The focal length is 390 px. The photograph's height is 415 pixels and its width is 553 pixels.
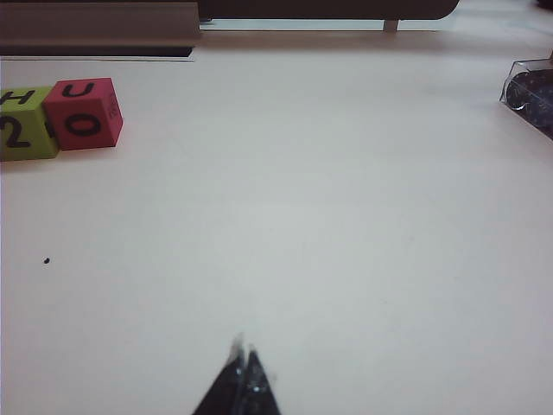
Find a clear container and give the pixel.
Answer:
(531, 91)

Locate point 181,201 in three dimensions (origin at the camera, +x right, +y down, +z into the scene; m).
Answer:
(-0.081, -0.004, 0.319)

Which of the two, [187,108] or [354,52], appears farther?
[354,52]

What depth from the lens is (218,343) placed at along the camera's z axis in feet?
0.72

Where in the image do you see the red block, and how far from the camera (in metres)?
(83,113), 0.361 metres

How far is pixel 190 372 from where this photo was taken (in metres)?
0.21

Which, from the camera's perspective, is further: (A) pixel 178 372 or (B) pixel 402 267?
(B) pixel 402 267

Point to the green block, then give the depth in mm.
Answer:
(26, 125), 347 mm

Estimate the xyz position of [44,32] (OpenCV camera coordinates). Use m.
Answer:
(-0.395, -0.290, 0.656)

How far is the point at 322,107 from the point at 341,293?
0.27 meters

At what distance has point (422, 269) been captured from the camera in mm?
261

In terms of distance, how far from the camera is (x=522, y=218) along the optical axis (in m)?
0.30

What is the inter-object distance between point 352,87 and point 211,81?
184mm

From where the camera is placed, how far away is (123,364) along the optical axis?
21.0 centimetres

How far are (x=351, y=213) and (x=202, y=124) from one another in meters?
0.21

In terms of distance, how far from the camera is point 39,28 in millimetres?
652

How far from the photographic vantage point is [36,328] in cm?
22.8

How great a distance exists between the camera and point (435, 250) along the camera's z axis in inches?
10.83

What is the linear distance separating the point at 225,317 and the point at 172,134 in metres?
0.24

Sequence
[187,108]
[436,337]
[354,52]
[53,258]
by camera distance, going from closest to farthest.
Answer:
[436,337], [53,258], [187,108], [354,52]
